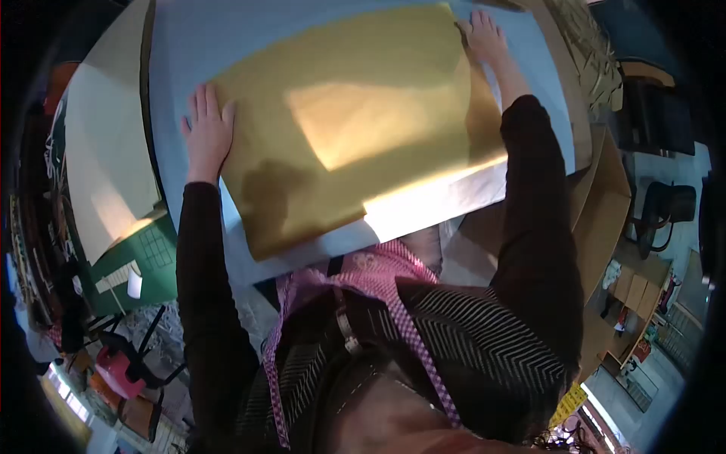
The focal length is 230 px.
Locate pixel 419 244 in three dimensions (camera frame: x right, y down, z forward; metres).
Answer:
(0.116, 0.029, 0.474)

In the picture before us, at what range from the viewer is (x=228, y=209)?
1.145 feet

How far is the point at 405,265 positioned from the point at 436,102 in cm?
30.9

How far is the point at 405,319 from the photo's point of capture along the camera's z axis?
0.688 feet

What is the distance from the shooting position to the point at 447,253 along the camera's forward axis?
1.022 meters

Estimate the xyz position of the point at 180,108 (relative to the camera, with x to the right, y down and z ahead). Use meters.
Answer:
(-0.351, -0.233, 0.295)

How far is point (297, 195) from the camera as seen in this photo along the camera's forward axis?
0.341 meters

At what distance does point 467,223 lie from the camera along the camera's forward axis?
0.933 metres

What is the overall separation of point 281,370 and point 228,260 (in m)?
0.247

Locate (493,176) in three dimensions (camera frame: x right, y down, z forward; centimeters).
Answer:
(25.2, -10.3, 39.1)

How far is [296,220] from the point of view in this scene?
1.146ft

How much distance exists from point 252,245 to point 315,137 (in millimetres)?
203

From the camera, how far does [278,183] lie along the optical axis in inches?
13.22

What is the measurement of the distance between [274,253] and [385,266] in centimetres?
20.4

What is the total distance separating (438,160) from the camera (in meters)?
0.341

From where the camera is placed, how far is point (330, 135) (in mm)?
328
